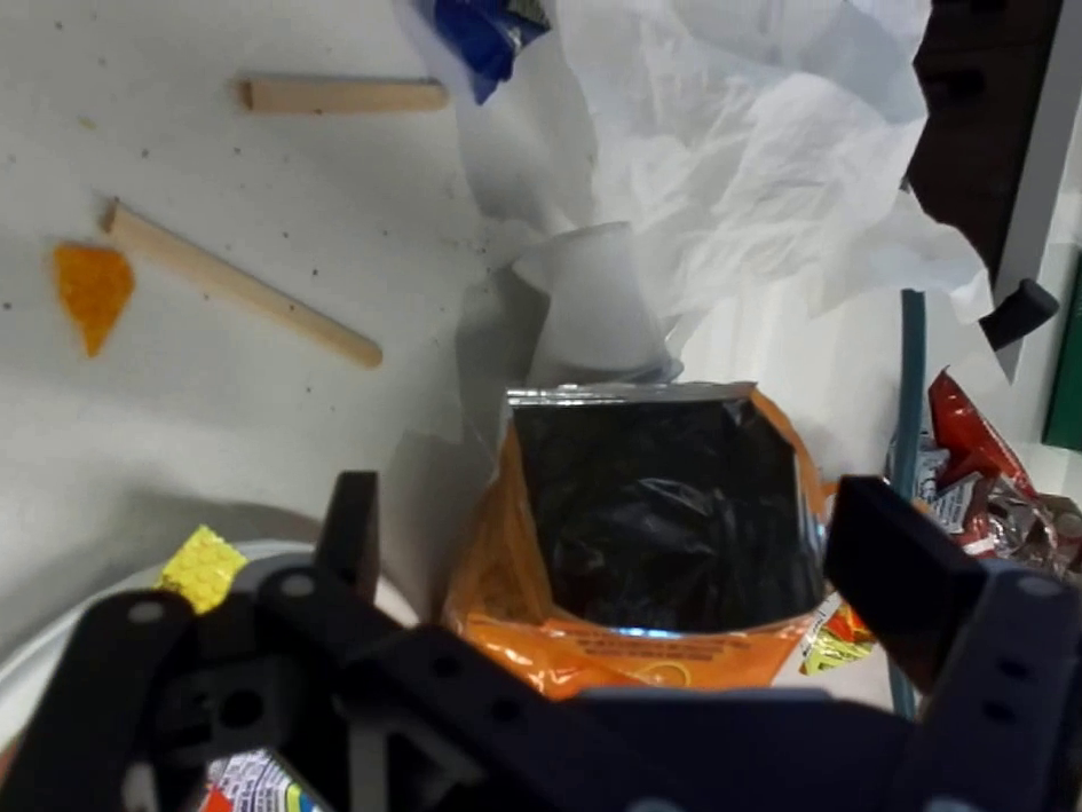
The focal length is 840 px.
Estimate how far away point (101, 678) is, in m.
0.095
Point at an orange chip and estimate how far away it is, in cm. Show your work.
Location: (94, 270)
Edges: (64, 307), (131, 274)
Span in the image = √((131 - 64)² + (307 - 274)²) = 75 px
Physical span ≈ 1.4 cm
Distance from the camera = focal length × physical span / span in the image = 840 × 1.4 / 75 = 15.7 cm
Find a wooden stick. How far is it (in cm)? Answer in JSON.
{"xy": [134, 233], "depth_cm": 16.5}
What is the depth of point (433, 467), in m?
0.241
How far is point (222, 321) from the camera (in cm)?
18.4
